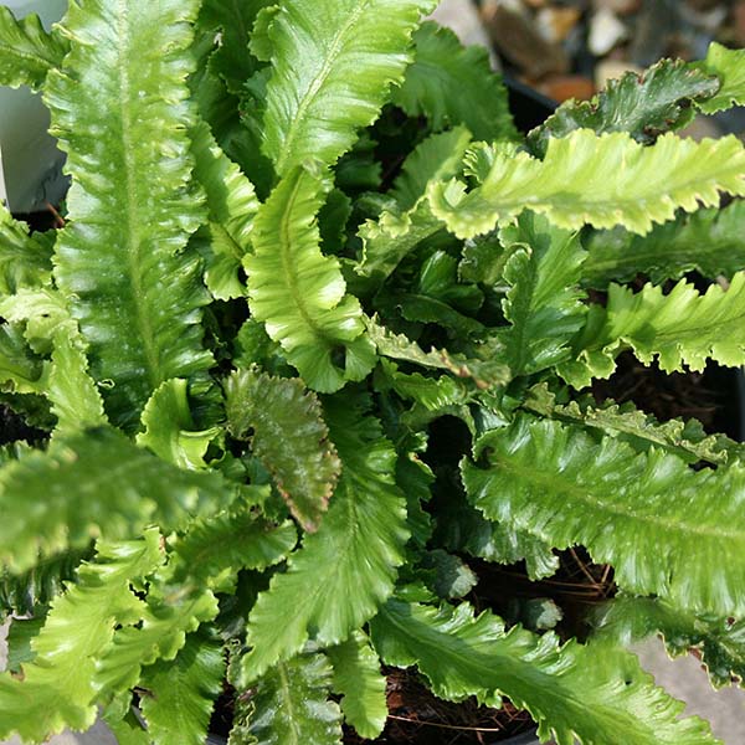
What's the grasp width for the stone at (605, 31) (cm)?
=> 2.2 cm wide.
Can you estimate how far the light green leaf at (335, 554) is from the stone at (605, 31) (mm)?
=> Around 498 mm.
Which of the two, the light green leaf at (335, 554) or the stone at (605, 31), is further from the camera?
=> The more distant is the stone.
